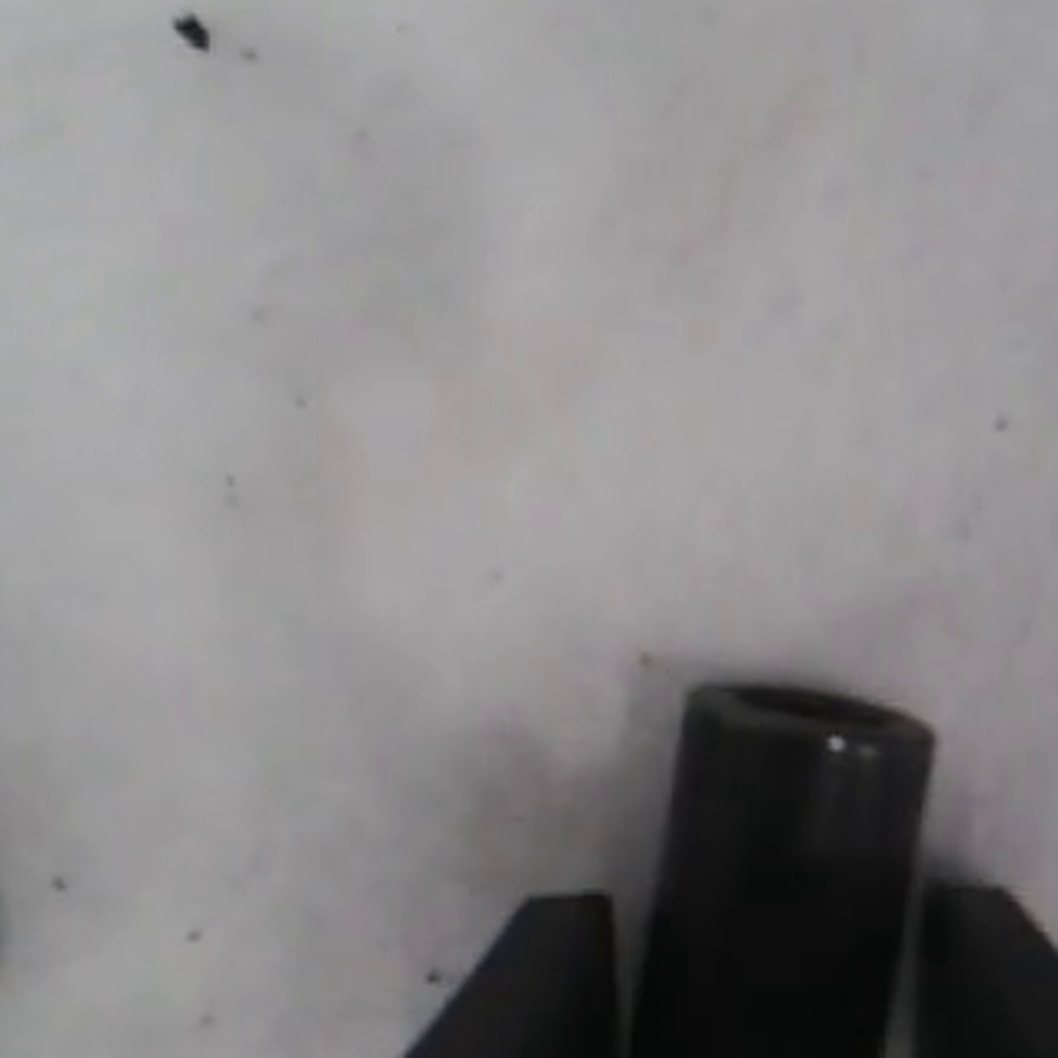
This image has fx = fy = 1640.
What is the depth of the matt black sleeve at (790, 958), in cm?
11.0
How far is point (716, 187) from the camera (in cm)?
12.5
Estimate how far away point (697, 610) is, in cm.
12.6
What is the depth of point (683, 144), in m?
0.125
